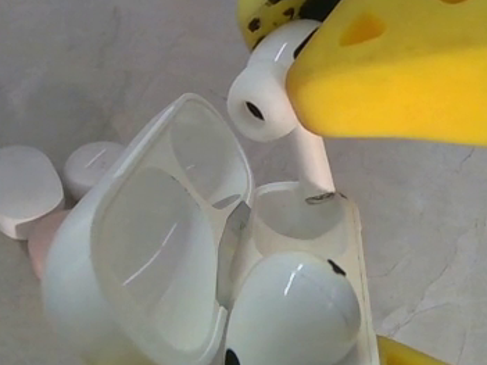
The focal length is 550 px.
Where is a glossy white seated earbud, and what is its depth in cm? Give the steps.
Location: (285, 318)
Edges: (231, 317), (351, 348)
Span in pixels = sqrt((351 - 231)**2 + (348 - 317)**2) = 124 px
True span ~ 1.4 cm
Distance = focal length * true span / span in pixels = 550 * 1.4 / 124 = 6.2 cm
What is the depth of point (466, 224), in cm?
39.8
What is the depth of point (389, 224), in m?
0.38
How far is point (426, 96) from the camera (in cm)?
7.3
